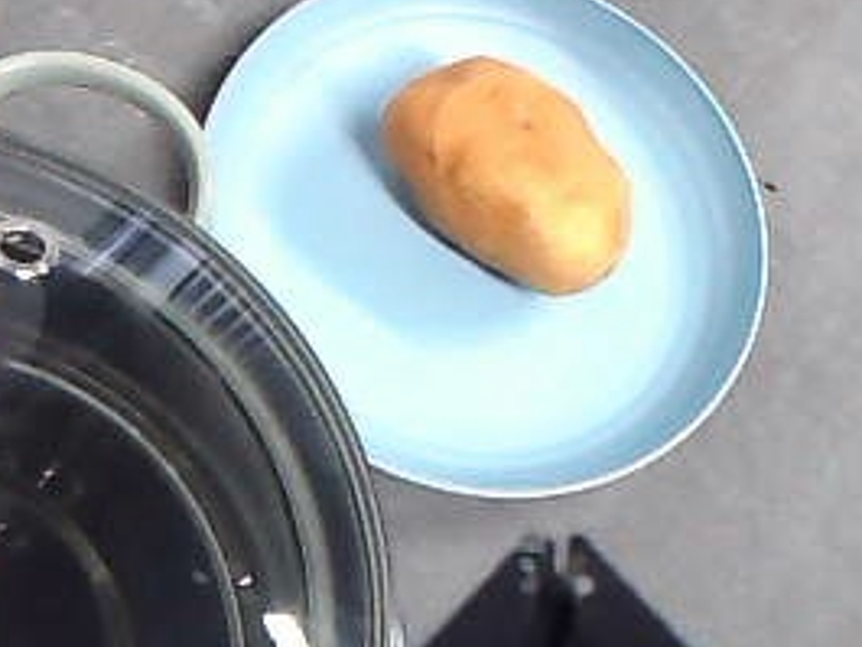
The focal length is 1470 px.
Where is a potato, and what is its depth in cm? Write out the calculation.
Position in the image: (499, 154)
Opposite edges: (417, 78), (610, 271)
Span in the image = sqrt((610 - 417)^2 + (271 - 78)^2) = 273 px
Physical span: about 9.1 cm
Depth = focal length * physical span / span in the image = 1470 * 9.1 / 273 = 49.0 cm
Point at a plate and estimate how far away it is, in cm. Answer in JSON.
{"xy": [483, 385], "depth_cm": 50.1}
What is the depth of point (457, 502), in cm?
49.0
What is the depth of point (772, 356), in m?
0.544
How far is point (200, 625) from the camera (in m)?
0.360
